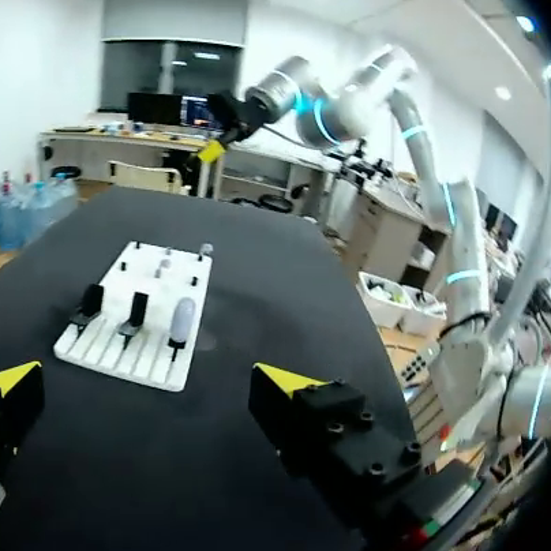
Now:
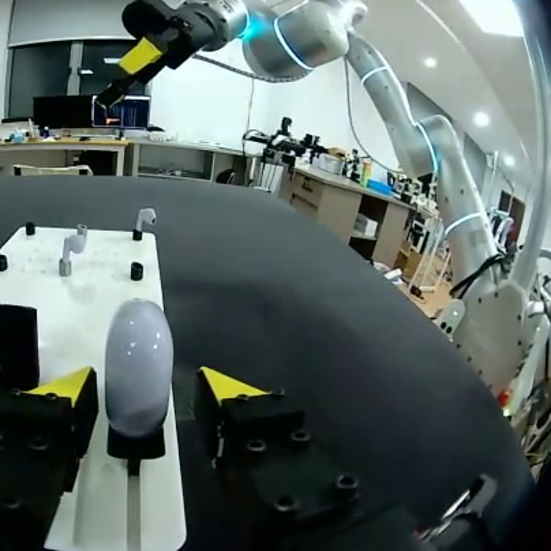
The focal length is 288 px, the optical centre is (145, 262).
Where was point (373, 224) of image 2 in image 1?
[429, 254]
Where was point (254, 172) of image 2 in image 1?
[329, 186]
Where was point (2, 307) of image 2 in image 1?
[135, 293]
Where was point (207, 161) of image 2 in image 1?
[287, 172]
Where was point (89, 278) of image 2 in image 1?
[169, 281]
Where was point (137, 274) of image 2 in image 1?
[194, 283]
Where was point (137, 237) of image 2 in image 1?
[200, 259]
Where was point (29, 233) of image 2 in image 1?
[136, 248]
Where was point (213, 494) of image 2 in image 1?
[200, 379]
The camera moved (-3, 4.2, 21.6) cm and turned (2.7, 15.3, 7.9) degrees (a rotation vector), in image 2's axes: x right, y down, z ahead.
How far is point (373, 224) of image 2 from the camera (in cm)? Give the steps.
Match in image 1: (429, 254)
Lens distortion: too large to triangulate
Depth by eye ≈ 161.9 cm
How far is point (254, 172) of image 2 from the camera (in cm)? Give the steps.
Match in image 1: (329, 186)
Lens distortion: too large to triangulate
Depth by eye ≈ 242.3 cm
